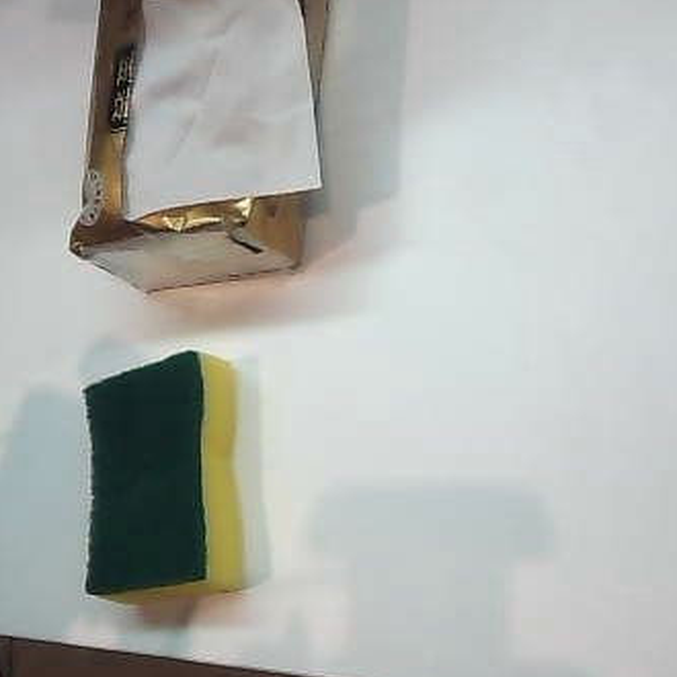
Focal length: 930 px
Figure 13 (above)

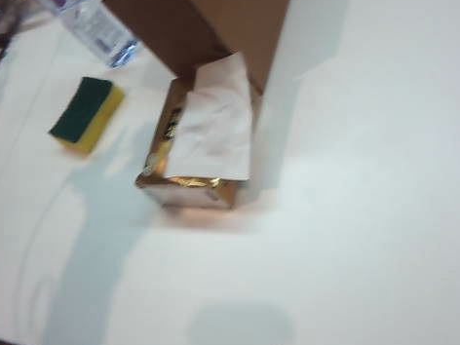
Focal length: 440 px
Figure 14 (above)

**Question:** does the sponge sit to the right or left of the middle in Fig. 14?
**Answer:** left

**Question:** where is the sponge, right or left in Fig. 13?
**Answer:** left

